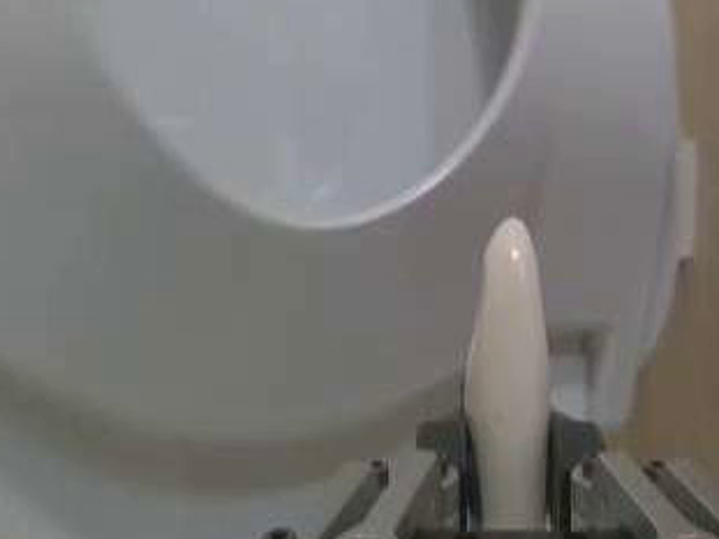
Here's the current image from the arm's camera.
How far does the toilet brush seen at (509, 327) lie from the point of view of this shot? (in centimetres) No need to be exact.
18 cm
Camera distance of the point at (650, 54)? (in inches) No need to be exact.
13 in
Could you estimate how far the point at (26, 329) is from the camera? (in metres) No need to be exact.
0.26 m
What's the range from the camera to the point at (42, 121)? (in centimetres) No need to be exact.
24 cm
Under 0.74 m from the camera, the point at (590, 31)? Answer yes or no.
yes
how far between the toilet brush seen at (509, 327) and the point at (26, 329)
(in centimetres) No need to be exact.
17 cm
